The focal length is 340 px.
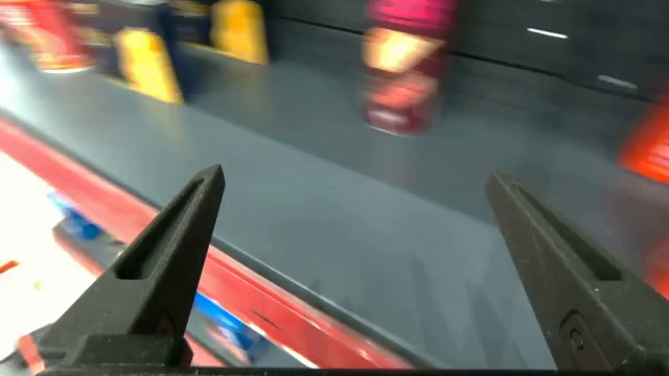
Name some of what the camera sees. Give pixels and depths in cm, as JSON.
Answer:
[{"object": "grey shelf", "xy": [313, 198], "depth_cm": 29.4}]

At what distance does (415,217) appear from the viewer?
0.913 feet

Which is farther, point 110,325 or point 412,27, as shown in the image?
point 412,27

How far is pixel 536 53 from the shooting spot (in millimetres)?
339

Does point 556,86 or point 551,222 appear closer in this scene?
point 551,222

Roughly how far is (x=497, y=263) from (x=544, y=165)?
13.5 centimetres

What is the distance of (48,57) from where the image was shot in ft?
1.467

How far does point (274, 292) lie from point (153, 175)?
169 mm

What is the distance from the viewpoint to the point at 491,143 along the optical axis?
34.7 cm

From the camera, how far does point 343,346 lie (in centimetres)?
22.9

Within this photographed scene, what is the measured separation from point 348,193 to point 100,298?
237 mm

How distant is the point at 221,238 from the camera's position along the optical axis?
26.6cm

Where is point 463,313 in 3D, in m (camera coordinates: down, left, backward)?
(0.081, -0.081, -0.221)

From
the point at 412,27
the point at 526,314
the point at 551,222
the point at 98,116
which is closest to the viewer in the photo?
the point at 551,222

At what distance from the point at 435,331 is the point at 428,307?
0.015m

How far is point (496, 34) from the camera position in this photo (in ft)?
1.134

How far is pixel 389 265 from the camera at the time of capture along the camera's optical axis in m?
0.246

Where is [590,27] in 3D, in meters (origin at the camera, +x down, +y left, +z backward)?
(-0.144, -0.226, -0.307)
